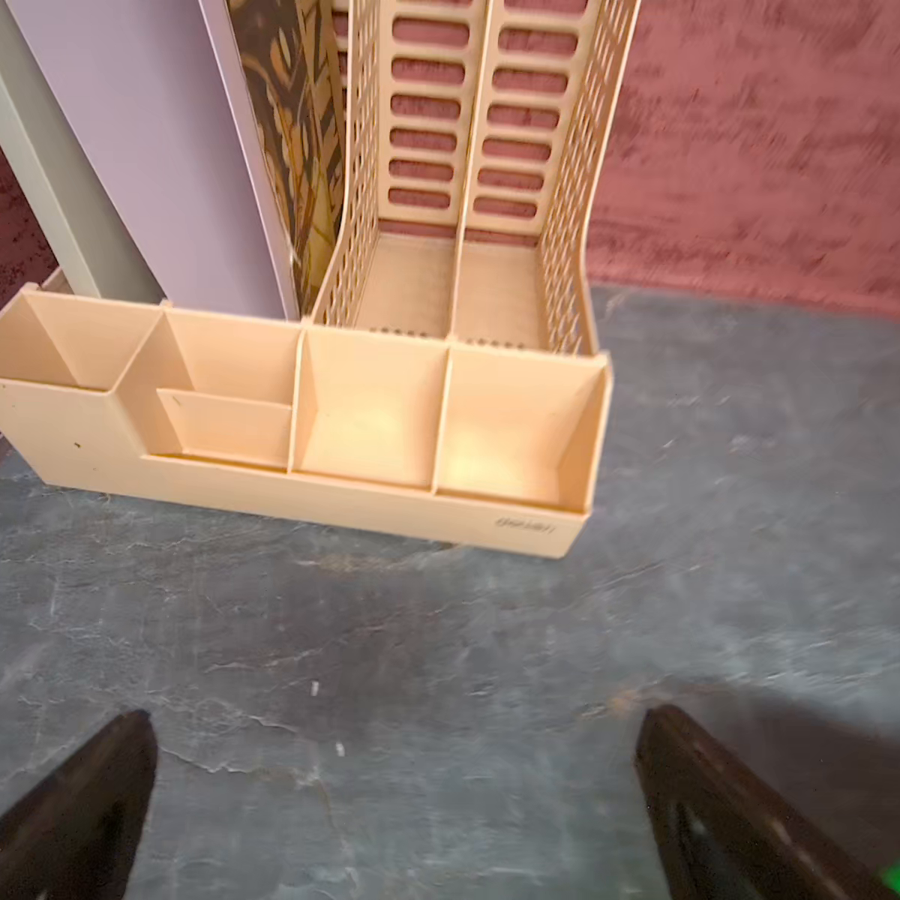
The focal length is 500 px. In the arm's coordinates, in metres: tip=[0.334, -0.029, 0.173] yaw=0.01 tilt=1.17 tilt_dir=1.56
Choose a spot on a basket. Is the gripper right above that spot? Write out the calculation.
Basket: at (409, 414)
Where the gripper would land: (381, 828)
Error right in the image ≈ 0.013 m
Error up in the image ≈ 0.189 m
Image right, in the arm's axes = (cos(yaw), sin(yaw)) = (cos(0.01), sin(0.01)) = (1.000, 0.010)
Image up, in the arm's axes = (-sin(yaw), cos(yaw)) = (-0.010, 1.000)
Move = error right × image right + error up × image up = 0.013 × (1.000, 0.010) + 0.189 × (-0.010, 1.000) = (0.011, 0.189) m
Target = tip + move = (0.334, -0.029) + (0.011, 0.189) = (0.345, 0.160) m
Length of the move = √(0.011² + 0.189²) = 0.189 m
Lined up (within 0.02 m)? 0.189 ≥ 0.02, so no
